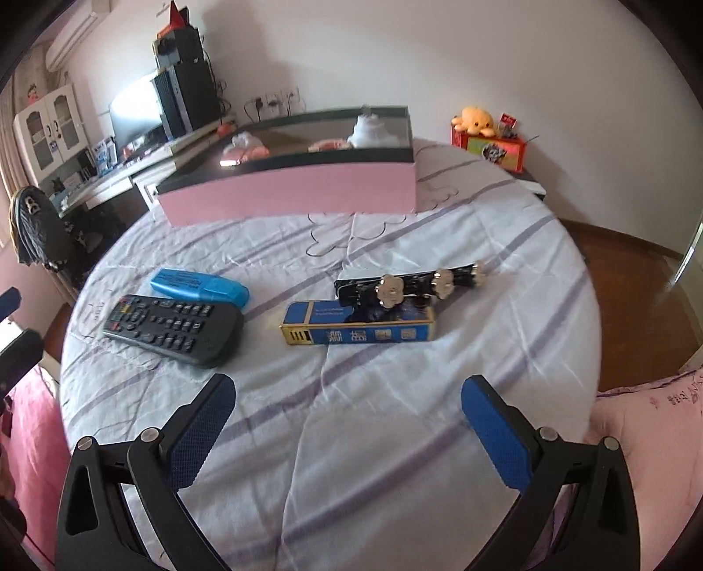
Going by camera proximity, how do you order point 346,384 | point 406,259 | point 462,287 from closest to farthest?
point 346,384
point 462,287
point 406,259

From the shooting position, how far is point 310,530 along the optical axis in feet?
0.254

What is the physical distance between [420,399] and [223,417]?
0.279ft

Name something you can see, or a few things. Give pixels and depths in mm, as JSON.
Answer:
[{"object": "yellow plush toy", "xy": [479, 121], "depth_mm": 842}, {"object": "blue highlighter", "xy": [200, 286], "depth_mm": 169}, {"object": "striped cloth", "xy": [374, 439], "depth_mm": 103}, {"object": "black remote", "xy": [174, 327], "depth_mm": 144}]

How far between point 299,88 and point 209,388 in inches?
55.36

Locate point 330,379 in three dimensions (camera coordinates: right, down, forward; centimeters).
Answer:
(-0.8, 3.8, 12.7)

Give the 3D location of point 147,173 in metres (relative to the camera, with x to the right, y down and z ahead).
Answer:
(-0.847, -0.543, 0.830)

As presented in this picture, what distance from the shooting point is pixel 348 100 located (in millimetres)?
1034

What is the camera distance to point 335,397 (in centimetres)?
12.0

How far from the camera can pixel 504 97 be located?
33.59 inches

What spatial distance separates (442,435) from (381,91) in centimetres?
135.8

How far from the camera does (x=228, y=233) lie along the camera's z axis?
9.18 inches

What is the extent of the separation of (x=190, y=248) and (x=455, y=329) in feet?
0.780

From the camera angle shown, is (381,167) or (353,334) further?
(381,167)

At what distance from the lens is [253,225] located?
23.5 centimetres

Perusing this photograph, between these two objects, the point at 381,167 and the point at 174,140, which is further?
the point at 174,140

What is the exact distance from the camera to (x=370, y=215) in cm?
22.1

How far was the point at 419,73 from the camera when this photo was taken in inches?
34.40
